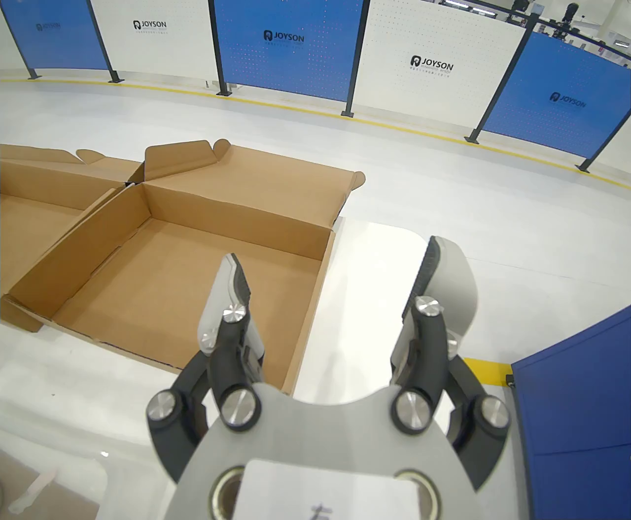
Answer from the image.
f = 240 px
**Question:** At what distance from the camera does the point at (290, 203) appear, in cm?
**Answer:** 39 cm

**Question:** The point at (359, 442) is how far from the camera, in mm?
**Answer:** 53 mm

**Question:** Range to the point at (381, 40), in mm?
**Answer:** 2233 mm

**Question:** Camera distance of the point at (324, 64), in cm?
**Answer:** 245 cm

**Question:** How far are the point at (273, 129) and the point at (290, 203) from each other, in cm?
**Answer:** 220 cm

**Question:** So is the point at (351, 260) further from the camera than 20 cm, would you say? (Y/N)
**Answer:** Y

